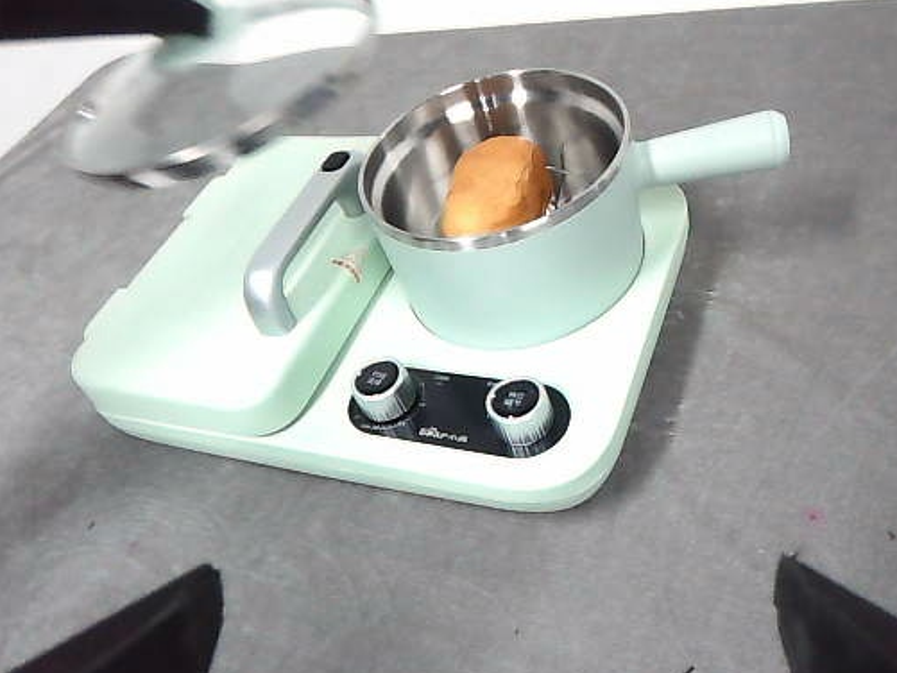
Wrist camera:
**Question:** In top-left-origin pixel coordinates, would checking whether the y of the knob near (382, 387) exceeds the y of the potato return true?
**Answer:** yes

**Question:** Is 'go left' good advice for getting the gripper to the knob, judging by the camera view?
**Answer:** yes

